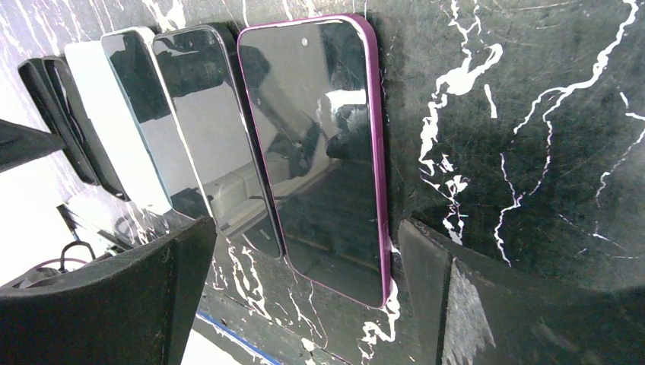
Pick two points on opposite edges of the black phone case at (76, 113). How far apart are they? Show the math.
Physical size ~ 15.7 cm
Edges: (50, 56), (113, 194)
Size in the image = sqrt((113 - 50)**2 + (194 - 56)**2) = 152 px
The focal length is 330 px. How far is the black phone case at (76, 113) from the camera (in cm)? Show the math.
Distance from the camera = focal length * physical size / size in the image = 330 * 15.7 / 152 = 34.1 cm
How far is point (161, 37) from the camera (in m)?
0.188
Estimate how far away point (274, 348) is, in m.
0.320
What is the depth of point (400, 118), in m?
0.130
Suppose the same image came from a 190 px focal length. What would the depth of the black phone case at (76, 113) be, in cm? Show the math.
Distance from the camera = focal length * physical size / size in the image = 190 * 15.7 / 152 = 19.6 cm
